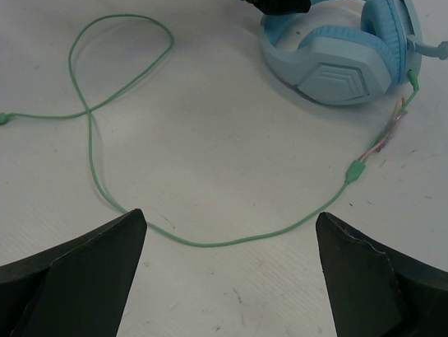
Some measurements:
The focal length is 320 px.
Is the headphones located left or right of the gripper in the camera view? Right.
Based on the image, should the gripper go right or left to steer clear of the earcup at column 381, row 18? Left.
